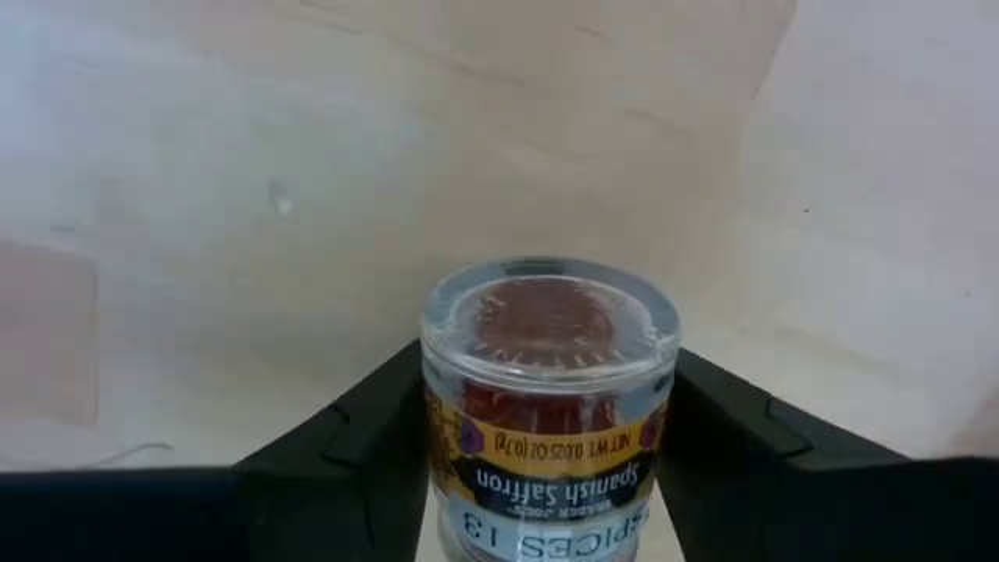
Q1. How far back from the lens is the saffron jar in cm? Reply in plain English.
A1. The depth is 6.8 cm.

